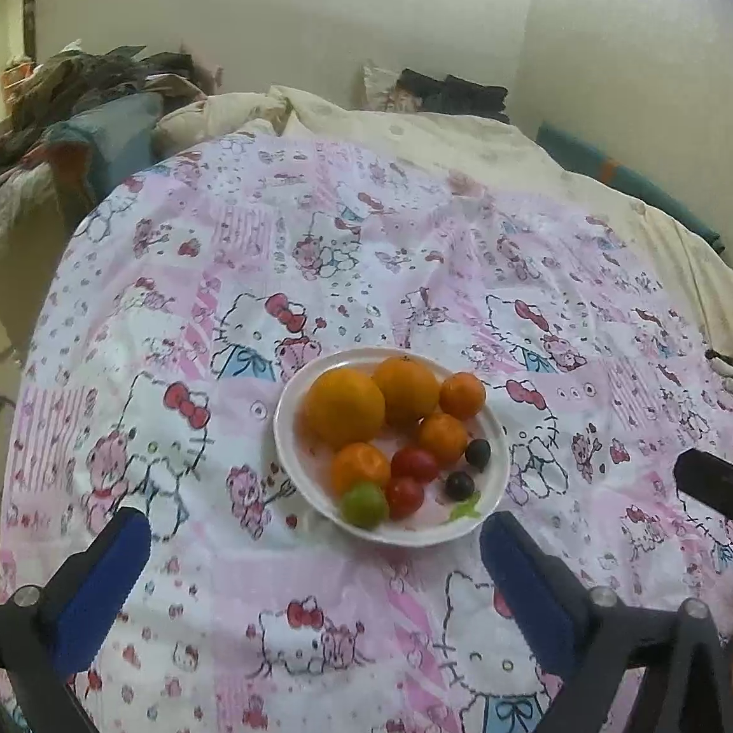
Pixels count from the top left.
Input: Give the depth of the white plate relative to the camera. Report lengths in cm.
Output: 27.1
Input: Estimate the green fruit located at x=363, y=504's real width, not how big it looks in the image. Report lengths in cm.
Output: 3.1
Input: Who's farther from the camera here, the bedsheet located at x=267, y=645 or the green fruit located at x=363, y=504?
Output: green fruit
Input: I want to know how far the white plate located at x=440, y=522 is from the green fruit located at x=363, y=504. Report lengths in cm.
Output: 7.1
